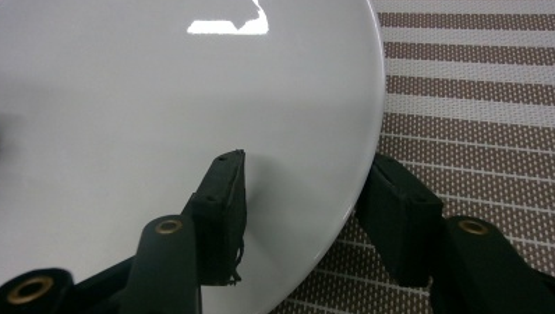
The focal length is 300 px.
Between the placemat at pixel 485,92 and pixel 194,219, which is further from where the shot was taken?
The more distant is the placemat at pixel 485,92.
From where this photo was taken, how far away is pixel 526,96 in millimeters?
I'd say 134 mm.
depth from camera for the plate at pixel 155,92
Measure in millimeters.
Roughly 137 mm from the viewpoint.
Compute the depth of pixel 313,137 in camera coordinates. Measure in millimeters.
Around 95 mm.
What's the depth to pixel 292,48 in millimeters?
That's 111 mm.
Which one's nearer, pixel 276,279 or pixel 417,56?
Pixel 276,279, by the look of it.
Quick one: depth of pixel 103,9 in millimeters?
Looks like 161 mm.
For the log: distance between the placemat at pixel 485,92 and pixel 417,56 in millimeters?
roughly 36 mm
